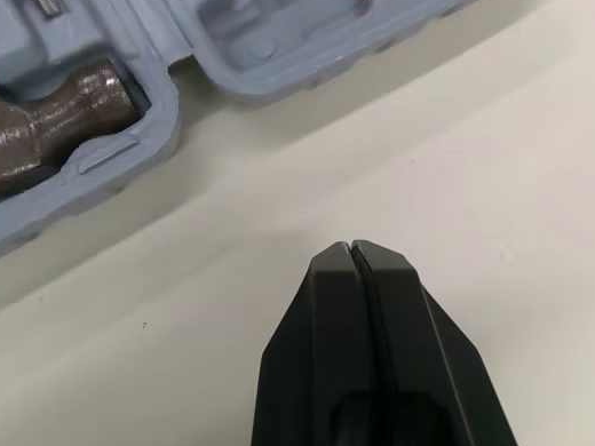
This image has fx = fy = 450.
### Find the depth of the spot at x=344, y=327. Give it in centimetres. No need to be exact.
7 cm

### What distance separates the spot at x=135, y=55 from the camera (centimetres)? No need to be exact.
12 cm

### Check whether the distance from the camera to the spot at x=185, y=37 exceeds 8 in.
No

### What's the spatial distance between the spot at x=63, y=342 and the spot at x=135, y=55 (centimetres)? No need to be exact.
8 cm

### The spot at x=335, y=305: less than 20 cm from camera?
Yes

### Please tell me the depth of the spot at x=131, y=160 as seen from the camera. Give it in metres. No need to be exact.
0.11 m

